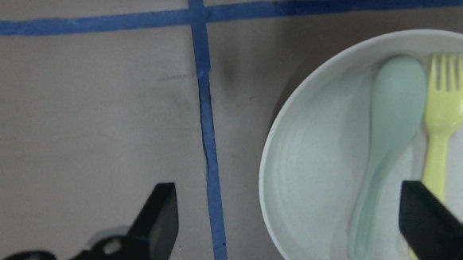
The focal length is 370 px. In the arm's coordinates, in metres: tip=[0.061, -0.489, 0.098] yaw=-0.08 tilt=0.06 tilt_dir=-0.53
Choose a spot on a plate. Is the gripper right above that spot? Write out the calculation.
Plate: pixel (315, 149)
Spot straight below the gripper: (274, 130)
Gap right in the picture ≈ 0.031 m
Gap up in the picture ≈ -0.021 m
Picture right, in the arm's axes = (cos(yaw), sin(yaw)) = (cos(-0.08), sin(-0.08)) = (0.997, -0.080)
Picture up, in the arm's axes = (-sin(yaw), cos(yaw)) = (0.080, 0.997)
Move = gap right × picture right + gap up × picture up = 0.031 × (0.997, -0.080) + (-0.021) × (0.080, 0.997) = (0.029, -0.023) m
New position = tip + move = (0.061, -0.489) + (0.029, -0.023) = (0.090, -0.512) m
Length of the move = √(0.029² + (-0.023)²) = 0.037 m
Lined up (within 0.02 m)? 0.037 ≥ 0.02, so no
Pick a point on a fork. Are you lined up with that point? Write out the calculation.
Fork: pixel (446, 103)
Spot straight below the gripper: (274, 130)
Gap right in the picture ≈ 0.110 m
Gap up in the picture ≈ 0.016 m
Picture right, in the arm's axes = (cos(yaw), sin(yaw)) = (cos(-0.08), sin(-0.08)) = (0.997, -0.080)
Picture up, in the arm's axes = (-sin(yaw), cos(yaw)) = (0.080, 0.997)
Move = gap right × picture right + gap up × picture up = 0.110 × (0.997, -0.080) + 0.016 × (0.080, 0.997) = (0.111, 0.007) m
New position = tip + move = (0.061, -0.489) + (0.111, 0.007) = (0.172, -0.482) m
Length of the move = √(0.111² + 0.007²) = 0.111 m
Lined up (within 0.02 m)? 0.111 ≥ 0.02, so no
